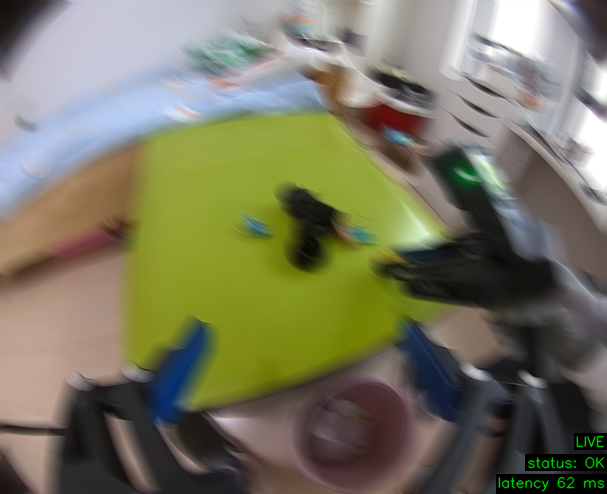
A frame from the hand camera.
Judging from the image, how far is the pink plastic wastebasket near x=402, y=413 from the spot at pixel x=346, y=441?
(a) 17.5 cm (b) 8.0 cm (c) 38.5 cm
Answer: (a) 17.5 cm
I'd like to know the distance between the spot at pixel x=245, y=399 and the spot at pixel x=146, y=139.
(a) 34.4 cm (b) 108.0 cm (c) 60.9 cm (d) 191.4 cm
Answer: (c) 60.9 cm
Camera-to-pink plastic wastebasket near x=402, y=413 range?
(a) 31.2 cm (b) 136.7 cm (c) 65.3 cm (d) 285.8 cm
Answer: (a) 31.2 cm
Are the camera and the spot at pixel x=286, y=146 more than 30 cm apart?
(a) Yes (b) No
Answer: (a) Yes
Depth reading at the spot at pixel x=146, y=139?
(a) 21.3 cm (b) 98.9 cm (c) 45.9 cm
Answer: (c) 45.9 cm
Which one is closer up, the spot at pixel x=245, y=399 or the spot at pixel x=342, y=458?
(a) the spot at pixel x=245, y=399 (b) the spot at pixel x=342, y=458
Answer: (a) the spot at pixel x=245, y=399
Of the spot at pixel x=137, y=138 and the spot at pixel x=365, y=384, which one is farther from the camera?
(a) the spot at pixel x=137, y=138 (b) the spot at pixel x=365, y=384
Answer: (a) the spot at pixel x=137, y=138
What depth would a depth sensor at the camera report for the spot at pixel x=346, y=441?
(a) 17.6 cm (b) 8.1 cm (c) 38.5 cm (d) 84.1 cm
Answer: (c) 38.5 cm
